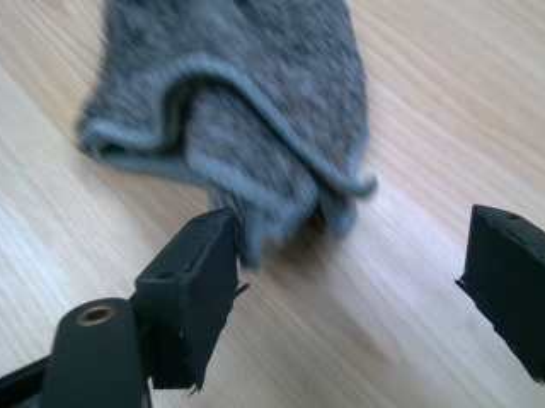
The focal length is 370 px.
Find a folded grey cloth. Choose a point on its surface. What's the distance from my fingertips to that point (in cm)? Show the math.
Where the fingertips would meet: pixel (350, 232), depth ≈ 11.2 cm
Folded grey cloth: pixel (235, 111), depth ≈ 12.3 cm
Ahead = object depth - fingertip depth = 12.3 - 11.2 = 1.1 cm
Right of the fingertips ≈ -3.7 cm
Down from the fingertips ≈ -4.0 cm
Total distance = sqrt(ahead^2 + right^2 + down^2) = sqrt(1.1^2 + (-3.7)^2 + (-4.0)^2) = 5.6 cm
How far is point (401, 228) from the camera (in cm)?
15.7
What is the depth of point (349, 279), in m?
0.144
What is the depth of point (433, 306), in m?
0.143
